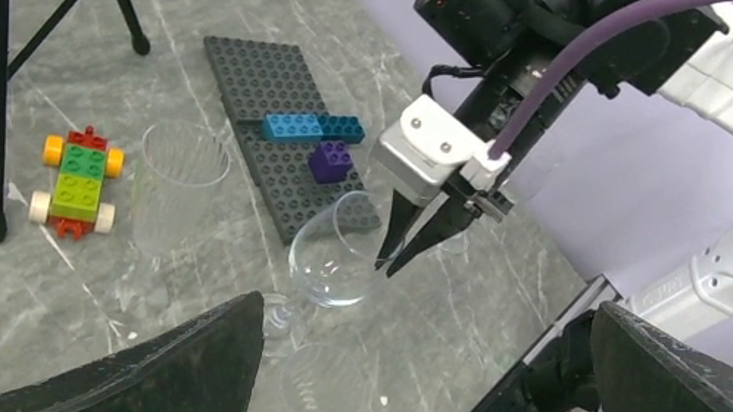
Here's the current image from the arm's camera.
Operator: Robot self-check: advance 140 mm in gripper direction; still short of the toy brick car?
Options: No | Yes
Robot: Yes
Operator: Does reaching the toy brick car mean moving the hand left or right?
Options: left | right
Robot: left
